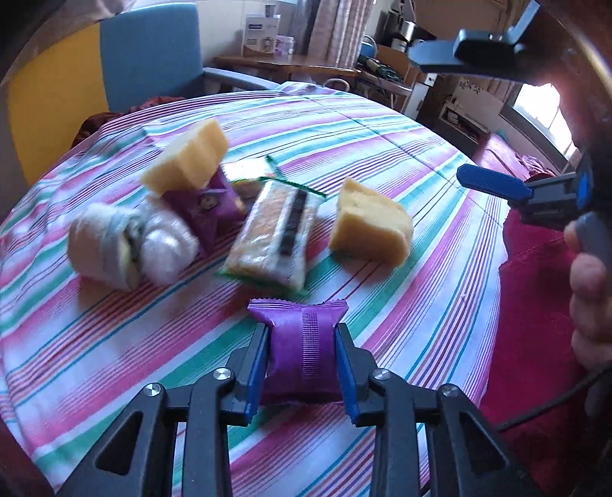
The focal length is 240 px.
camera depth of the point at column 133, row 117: 26.1 cm
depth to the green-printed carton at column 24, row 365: can't see any green-printed carton
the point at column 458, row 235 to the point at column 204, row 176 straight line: 26.8 cm
